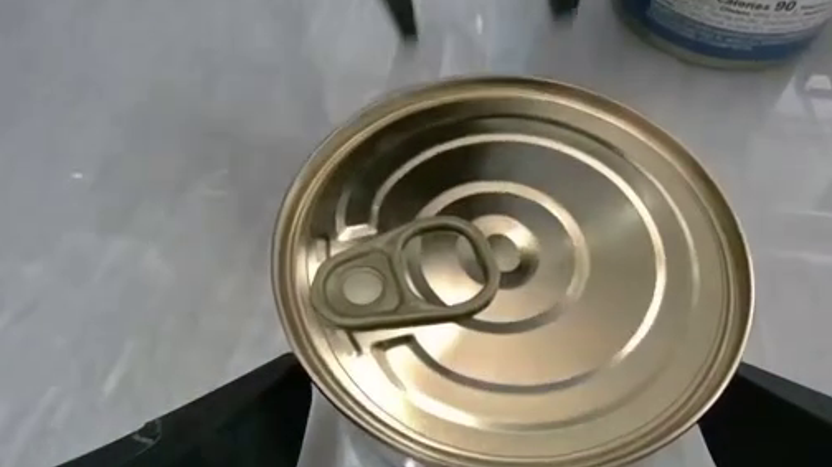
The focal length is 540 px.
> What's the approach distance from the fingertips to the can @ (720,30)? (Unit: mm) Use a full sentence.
Along the tool axis, the can @ (720,30) sits beyond the tool tip by 108 mm.
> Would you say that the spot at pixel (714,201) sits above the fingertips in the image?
Yes.
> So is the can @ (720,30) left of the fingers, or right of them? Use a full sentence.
In the photo, the can @ (720,30) is found to the right of the gripper.
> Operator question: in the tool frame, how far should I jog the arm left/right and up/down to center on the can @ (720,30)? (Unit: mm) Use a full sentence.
Aligning the claw with the can @ (720,30) in gripper coordinates takes 77 mm to the right and 76 mm up.
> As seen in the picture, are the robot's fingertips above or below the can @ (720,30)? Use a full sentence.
The robot's fingertips appear below the can @ (720,30) in the picture.
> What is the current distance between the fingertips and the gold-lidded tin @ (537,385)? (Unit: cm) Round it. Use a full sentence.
The separation between the fingertips and the gold-lidded tin @ (537,385) measures 2 cm.
